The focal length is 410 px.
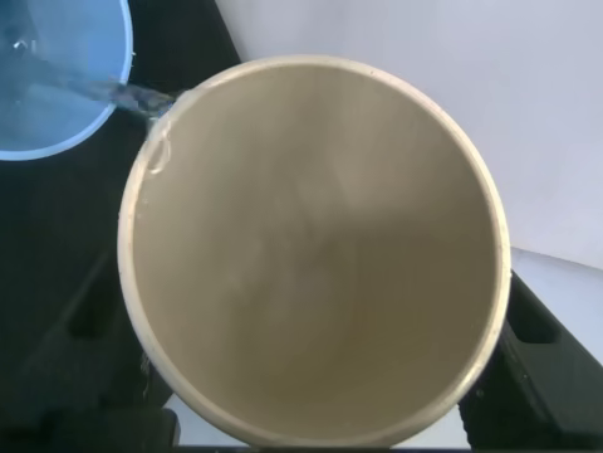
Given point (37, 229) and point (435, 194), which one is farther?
point (37, 229)

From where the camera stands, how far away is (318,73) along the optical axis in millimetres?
91

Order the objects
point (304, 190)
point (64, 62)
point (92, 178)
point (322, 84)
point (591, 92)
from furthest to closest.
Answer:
point (591, 92) > point (92, 178) > point (64, 62) > point (304, 190) > point (322, 84)

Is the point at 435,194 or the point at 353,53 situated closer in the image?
the point at 435,194

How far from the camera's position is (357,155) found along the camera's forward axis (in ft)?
0.35

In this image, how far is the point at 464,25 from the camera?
0.924 feet

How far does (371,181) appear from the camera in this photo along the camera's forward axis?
11.1 centimetres

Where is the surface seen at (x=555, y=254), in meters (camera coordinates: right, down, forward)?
(0.252, 0.028, 0.426)

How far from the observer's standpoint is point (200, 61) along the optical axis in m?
0.28

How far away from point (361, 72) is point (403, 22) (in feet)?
0.75

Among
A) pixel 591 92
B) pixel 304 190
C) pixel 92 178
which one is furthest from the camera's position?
pixel 591 92

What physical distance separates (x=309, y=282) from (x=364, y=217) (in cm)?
2.6

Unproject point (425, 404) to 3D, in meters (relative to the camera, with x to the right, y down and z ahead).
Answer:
(0.021, 0.030, 0.071)

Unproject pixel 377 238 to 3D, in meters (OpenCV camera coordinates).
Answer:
(0.021, 0.003, 0.117)

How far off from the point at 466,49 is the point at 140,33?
0.714 ft

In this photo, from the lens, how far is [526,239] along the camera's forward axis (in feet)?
1.37

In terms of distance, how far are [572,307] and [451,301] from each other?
1.402ft

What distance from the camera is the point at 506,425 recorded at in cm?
7.7

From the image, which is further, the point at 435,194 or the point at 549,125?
the point at 549,125

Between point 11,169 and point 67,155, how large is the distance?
30 mm

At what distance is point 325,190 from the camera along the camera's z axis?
0.385 ft

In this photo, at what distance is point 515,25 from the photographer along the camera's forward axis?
279mm

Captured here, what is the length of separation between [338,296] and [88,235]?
0.620 feet
